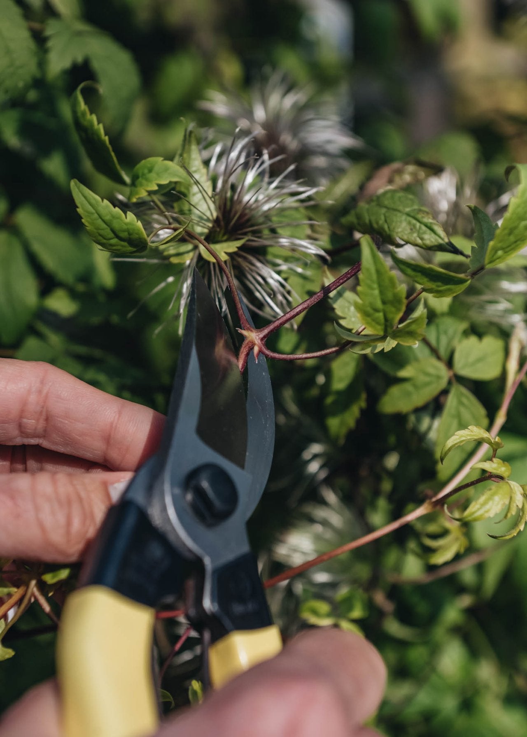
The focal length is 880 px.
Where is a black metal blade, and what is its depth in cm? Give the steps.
Pixel: (256, 419)
Endpoints: (238, 295), (251, 514)
Apparent span = √((251 − 238)² + (514 − 295)²) = 219 px
True span ≈ 5.0 cm
Depth = focal length × true span ÷ apparent span = 880 × 5.0 ÷ 219 = 20.1 cm
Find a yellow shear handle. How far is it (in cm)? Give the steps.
Pixel: (242, 652)
Endpoints: (209, 670), (279, 631)
Apparent span = √((279 − 209)² + (670 − 631)²) = 80 px
True span ≈ 1.6 cm
Depth = focal length × true span ÷ apparent span = 880 × 1.6 ÷ 80 = 17.6 cm
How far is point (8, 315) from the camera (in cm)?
25.3
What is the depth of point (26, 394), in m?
0.209
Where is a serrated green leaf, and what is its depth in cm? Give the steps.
Pixel: (99, 59)
Endpoints: (51, 18), (133, 101)
Apparent span = √((133 − 51)² + (101 − 18)²) = 117 px
True span ≈ 3.4 cm
Depth = focal length × true span ÷ apparent span = 880 × 3.4 ÷ 117 = 25.6 cm
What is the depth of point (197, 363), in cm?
18.6
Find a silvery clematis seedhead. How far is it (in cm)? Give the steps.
Pixel: (234, 224)
Endpoints: (181, 159), (301, 271)
Apparent span = √((301 − 181)² + (271 − 159)²) = 164 px
True span ≈ 4.0 cm
Depth = focal length × true span ÷ apparent span = 880 × 4.0 ÷ 164 = 21.5 cm
